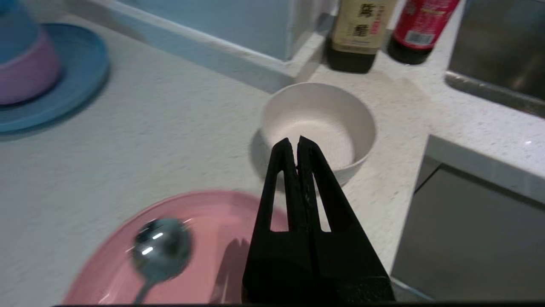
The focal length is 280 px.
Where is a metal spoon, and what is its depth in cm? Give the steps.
Position in the image: (161, 247)
Edges: (132, 262), (190, 257)
Size in the image = √((190 - 132)² + (262 - 257)²) = 58 px
Actual size ≈ 4.5 cm
Depth = focal length · actual size / size in the image = 280 · 4.5 / 58 = 21.7 cm
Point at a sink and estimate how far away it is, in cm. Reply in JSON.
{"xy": [498, 56], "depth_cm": 42.0}
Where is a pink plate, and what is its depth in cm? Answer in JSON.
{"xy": [204, 238], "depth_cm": 25.2}
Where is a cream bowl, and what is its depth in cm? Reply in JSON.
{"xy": [319, 115], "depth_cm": 33.1}
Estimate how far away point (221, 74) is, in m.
0.39
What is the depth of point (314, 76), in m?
0.39
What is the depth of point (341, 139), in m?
0.32
